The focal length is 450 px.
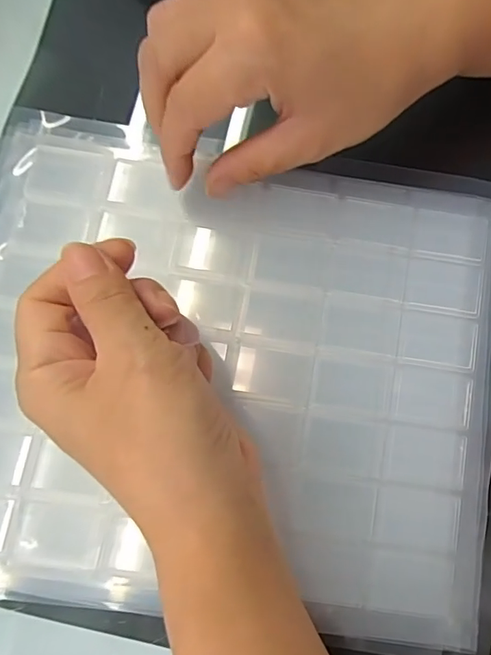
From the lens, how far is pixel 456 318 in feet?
0.73

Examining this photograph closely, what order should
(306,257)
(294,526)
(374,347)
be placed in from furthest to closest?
(306,257), (374,347), (294,526)

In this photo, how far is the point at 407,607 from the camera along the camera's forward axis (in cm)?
18.0

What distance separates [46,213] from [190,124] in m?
0.10

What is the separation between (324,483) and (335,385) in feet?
0.16

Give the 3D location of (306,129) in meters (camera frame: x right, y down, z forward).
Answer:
(0.034, -0.089, 0.224)

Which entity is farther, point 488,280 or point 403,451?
point 488,280

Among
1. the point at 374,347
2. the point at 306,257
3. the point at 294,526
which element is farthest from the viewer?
the point at 306,257

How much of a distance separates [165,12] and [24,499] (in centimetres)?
22.6

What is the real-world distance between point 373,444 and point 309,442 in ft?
0.11

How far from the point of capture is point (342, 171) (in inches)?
10.38

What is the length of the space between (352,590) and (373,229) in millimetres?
189

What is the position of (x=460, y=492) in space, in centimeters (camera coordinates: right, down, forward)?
(10.8, 8.2, 19.4)

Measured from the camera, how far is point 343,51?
0.658 feet

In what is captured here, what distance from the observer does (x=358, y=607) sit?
185 mm

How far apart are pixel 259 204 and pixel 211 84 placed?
67mm

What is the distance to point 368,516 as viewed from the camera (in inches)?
7.76

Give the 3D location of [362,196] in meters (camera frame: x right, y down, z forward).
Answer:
(0.070, -0.070, 0.254)

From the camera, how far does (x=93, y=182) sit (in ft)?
0.93

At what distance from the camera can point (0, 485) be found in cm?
23.5

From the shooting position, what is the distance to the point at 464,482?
0.20 meters

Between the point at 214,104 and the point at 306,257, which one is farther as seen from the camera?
the point at 306,257
